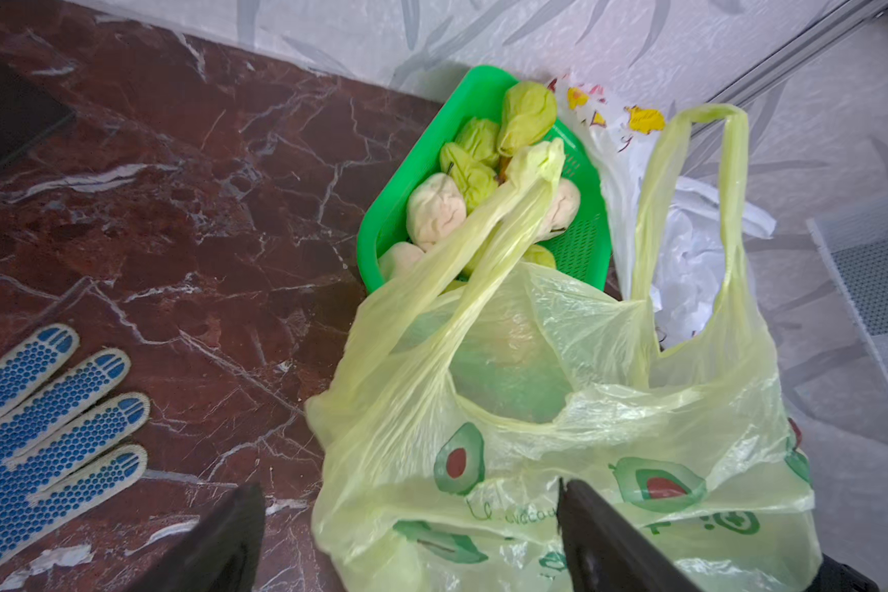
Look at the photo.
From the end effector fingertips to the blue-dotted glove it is 305 mm.
